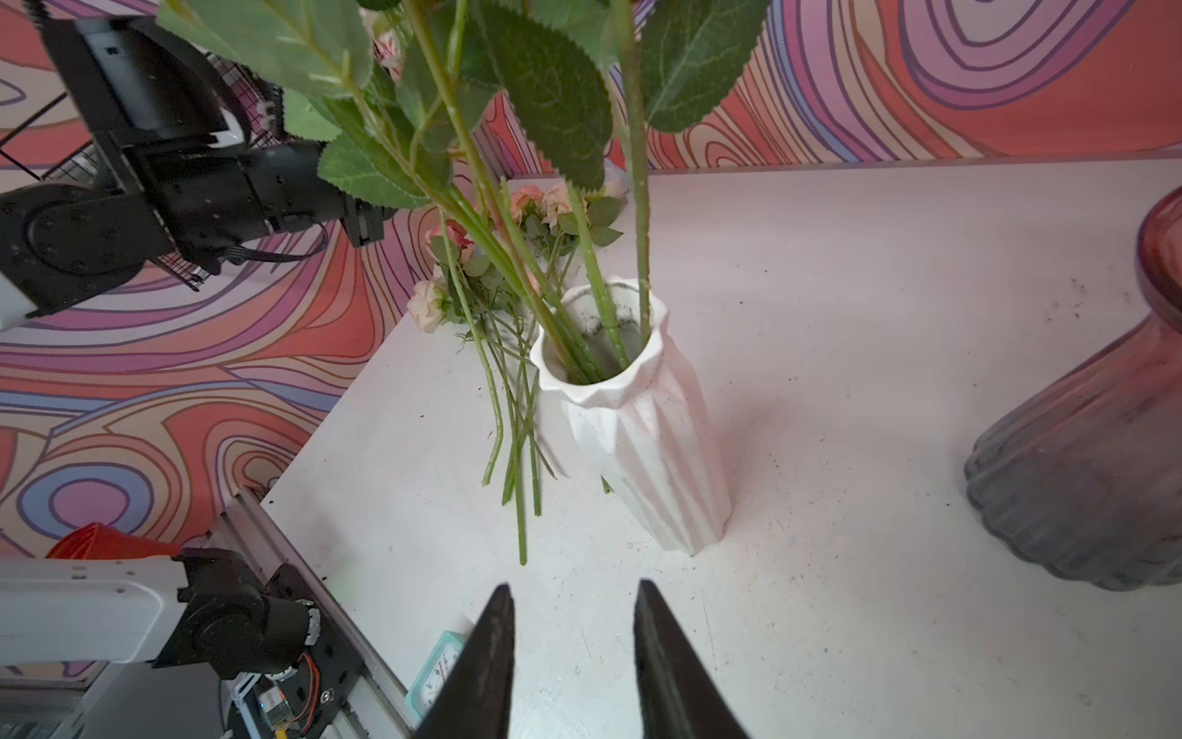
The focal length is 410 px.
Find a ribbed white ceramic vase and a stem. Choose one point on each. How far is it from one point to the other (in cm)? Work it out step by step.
Ribbed white ceramic vase: at (638, 417), depth ≈ 20.2 cm
Stem: at (605, 303), depth ≈ 21.6 cm
Gap in the image plane ≈ 5.6 cm
Depth gap = 21.6 - 20.2 = 1.4 cm
Total distance = √(gap in the image plane² + depth gap²) = √(5.6² + 1.4²) = 5.8 cm
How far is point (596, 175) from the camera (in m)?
0.118
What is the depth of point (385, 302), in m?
0.784
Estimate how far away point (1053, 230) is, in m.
0.377
